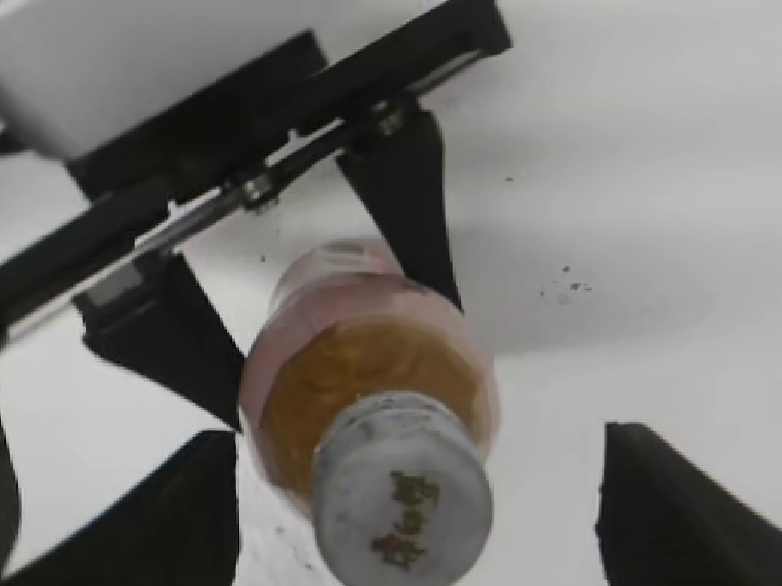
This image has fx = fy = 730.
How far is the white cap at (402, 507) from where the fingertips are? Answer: Around 0.006 m, I'd say.
